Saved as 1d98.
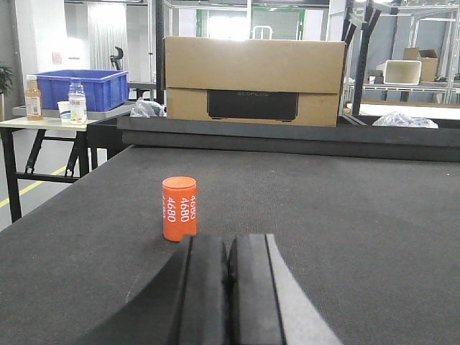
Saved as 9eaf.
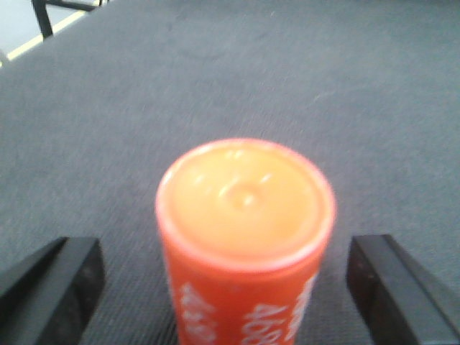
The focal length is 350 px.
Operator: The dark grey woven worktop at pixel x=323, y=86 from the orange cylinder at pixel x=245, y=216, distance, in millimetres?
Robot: ~203 mm
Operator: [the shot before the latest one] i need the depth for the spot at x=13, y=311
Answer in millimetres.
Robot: ~341 mm
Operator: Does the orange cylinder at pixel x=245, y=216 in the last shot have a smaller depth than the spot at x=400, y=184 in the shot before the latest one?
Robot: yes
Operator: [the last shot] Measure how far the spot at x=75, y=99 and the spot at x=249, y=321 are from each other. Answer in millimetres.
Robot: ~222 mm
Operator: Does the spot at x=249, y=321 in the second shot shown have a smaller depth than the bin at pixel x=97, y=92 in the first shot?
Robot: yes
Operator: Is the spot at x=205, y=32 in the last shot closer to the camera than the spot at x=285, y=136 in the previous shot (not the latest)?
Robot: yes
